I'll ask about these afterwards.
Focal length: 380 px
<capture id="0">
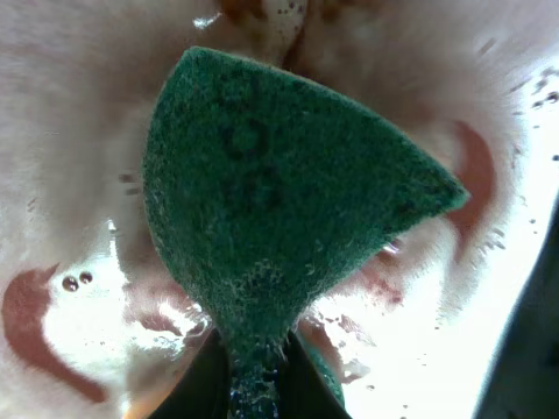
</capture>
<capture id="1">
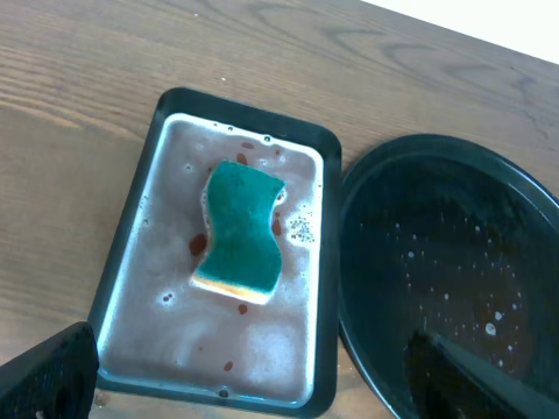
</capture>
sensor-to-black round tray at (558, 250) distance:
0.485 meters
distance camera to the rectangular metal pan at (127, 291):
0.294 meters
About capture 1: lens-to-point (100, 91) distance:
0.381 meters
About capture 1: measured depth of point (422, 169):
0.471 meters
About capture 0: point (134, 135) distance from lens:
0.084 meters
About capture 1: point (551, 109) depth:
0.635 meters
